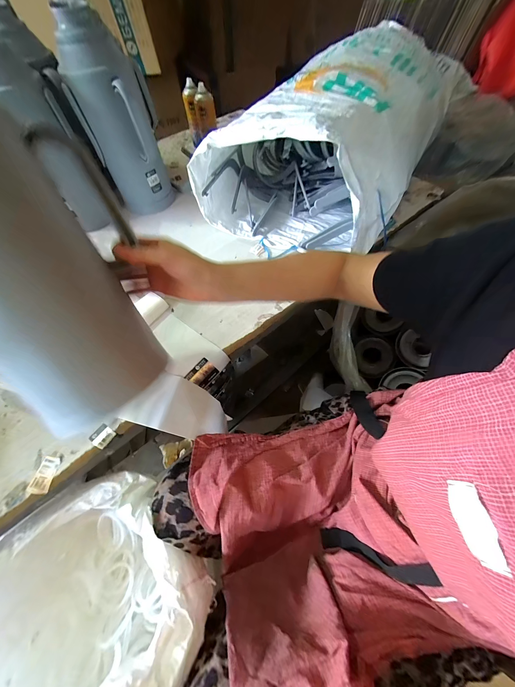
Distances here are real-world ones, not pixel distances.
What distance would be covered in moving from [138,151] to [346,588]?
0.974m

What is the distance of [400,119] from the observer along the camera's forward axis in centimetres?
52.4

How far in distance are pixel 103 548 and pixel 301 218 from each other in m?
0.871

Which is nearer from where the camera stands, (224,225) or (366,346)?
(224,225)

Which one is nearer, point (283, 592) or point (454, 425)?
point (454, 425)

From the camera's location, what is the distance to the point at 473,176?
0.882 m

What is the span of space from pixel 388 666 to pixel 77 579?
487mm

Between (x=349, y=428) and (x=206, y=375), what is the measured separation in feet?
0.959

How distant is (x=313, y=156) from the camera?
618mm

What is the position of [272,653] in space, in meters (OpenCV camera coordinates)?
(0.019, 0.391, 0.309)

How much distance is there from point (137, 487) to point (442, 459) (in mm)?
492

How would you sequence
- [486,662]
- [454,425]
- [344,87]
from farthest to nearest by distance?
[344,87] > [486,662] > [454,425]

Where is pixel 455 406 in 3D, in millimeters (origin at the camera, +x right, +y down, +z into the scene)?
(170, 54, 211)

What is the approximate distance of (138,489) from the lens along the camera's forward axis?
1.509ft

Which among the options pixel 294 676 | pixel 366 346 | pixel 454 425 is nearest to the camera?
pixel 454 425

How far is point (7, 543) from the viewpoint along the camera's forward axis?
397mm

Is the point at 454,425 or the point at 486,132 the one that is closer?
the point at 454,425

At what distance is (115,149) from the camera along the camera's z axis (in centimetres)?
61.1

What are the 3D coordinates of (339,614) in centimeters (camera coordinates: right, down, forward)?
(11.0, 36.2, 32.7)

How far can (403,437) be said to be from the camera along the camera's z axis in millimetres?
269

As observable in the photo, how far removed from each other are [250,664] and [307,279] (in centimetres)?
50.7

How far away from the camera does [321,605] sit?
352 mm

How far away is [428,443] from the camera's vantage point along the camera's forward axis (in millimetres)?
235
